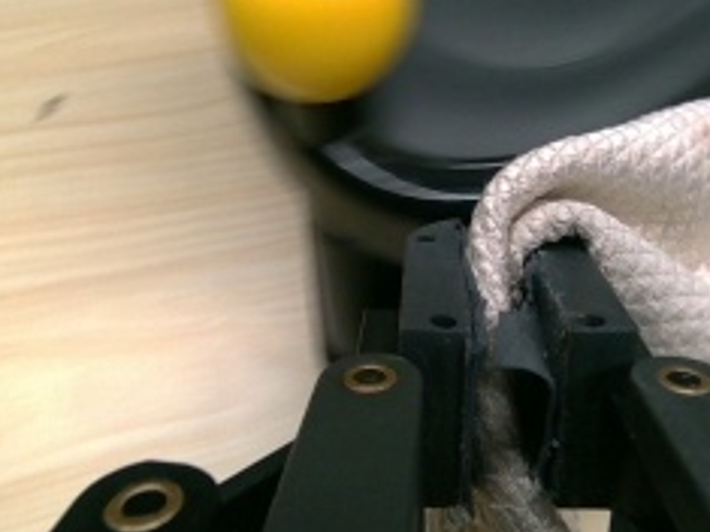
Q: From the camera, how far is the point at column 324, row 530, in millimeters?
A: 52 mm
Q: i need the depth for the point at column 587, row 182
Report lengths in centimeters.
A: 8.8 cm
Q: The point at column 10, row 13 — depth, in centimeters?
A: 32.4 cm
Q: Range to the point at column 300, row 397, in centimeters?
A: 21.2 cm
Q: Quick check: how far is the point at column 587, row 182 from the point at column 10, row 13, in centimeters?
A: 32.4 cm
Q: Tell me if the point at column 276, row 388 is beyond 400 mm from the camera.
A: No
